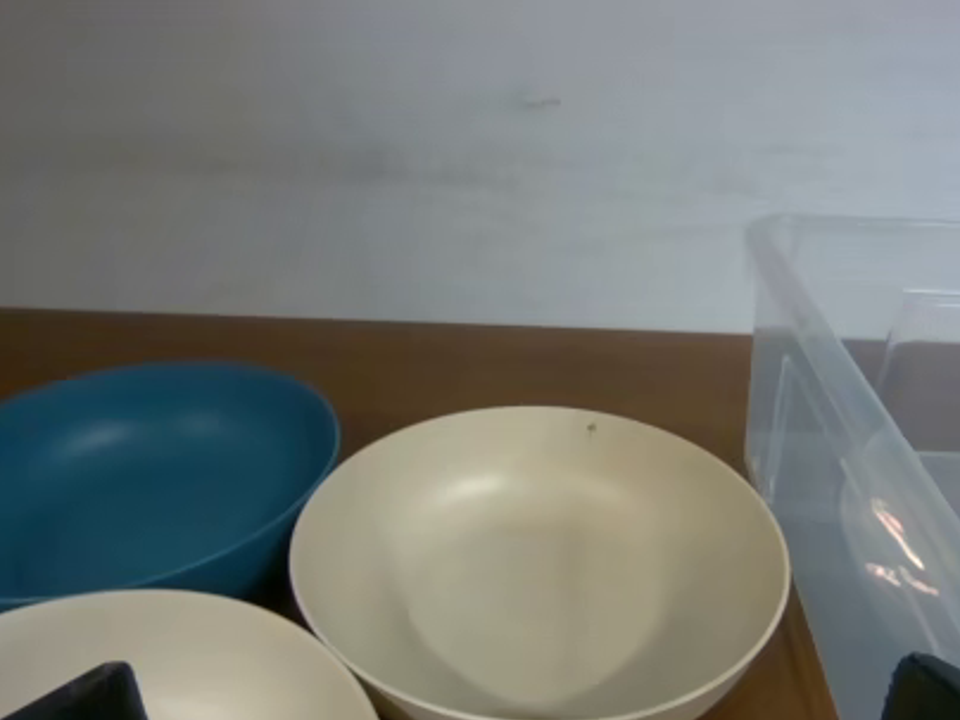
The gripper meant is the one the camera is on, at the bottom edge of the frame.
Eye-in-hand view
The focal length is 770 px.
The blue plate located at [129, 478] is positioned to the gripper's left.
The axial distance from the jaws to the white bowl located at [540, 573] is 9 inches.
Only counting the approach direction, the blue plate located at [129, 478] is forward of the fingertip plane by 12 inches.
